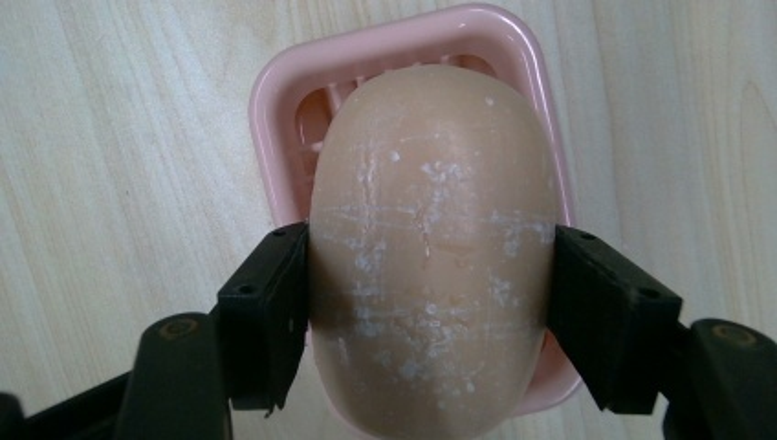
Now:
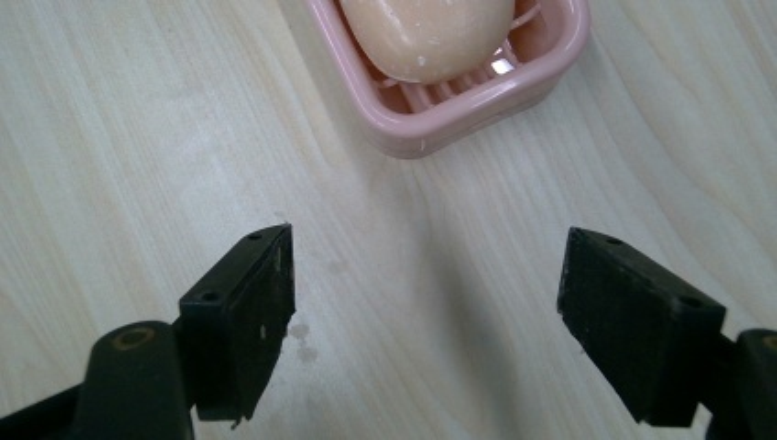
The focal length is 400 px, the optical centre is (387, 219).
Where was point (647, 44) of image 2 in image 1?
hidden
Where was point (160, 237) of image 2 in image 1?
hidden
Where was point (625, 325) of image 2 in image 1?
on the gripper
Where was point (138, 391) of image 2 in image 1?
on the gripper
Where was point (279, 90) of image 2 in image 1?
hidden
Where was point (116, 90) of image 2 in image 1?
[53, 245]
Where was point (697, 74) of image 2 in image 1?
hidden
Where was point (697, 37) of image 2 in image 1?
hidden
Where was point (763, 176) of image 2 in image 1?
out of view
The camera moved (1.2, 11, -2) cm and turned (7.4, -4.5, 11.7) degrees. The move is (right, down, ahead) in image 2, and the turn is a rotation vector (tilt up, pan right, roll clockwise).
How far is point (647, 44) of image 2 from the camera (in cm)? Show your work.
Same point in image 1: hidden, so can't triangulate
Depth by eye ≈ 16.0 cm
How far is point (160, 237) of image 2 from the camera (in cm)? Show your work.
Same point in image 1: hidden, so can't triangulate
Depth by eye ≈ 17.3 cm
